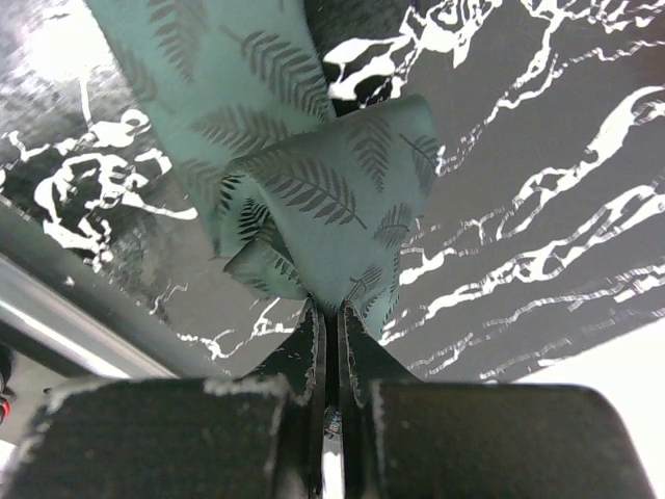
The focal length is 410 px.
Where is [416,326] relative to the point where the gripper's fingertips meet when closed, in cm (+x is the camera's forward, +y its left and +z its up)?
(9.5, -4.9, -2.4)

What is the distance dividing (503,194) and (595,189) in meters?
0.050

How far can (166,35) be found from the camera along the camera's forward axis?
4.97 inches

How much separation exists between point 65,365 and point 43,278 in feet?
0.161

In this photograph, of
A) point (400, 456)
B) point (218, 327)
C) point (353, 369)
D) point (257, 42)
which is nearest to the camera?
point (400, 456)

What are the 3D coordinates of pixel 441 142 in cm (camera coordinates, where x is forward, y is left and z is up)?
(17.1, -4.4, 4.7)

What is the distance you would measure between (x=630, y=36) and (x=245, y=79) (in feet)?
0.482

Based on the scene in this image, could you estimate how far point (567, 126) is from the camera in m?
0.175

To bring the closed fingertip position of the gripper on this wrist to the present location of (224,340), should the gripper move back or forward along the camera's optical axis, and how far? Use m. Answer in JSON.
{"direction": "forward", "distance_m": 0.076}

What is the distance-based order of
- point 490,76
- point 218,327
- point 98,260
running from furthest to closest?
point 218,327
point 98,260
point 490,76

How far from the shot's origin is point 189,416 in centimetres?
3.2

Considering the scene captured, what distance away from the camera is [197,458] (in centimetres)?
3.0

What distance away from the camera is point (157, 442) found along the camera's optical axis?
0.031m

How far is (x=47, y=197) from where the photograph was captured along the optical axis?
0.157 m

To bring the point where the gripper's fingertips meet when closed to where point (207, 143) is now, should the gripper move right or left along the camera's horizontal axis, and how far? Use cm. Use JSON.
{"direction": "left", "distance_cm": 4.5}

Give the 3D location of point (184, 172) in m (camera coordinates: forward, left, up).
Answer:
(0.151, 0.057, 0.031)

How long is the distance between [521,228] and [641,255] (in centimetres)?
9.2

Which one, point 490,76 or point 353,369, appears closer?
point 353,369

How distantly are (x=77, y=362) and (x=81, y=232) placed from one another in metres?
0.087

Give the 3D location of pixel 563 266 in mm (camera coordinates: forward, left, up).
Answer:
(233, -131, -7)

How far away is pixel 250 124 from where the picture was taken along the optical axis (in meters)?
0.145

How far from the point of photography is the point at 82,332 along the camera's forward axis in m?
0.213

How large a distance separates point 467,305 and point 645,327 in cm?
15.5

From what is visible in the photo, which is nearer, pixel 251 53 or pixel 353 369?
pixel 353 369

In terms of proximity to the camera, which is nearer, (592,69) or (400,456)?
(400,456)

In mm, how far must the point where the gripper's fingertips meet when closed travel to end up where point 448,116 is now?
89

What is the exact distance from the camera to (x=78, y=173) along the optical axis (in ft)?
0.502
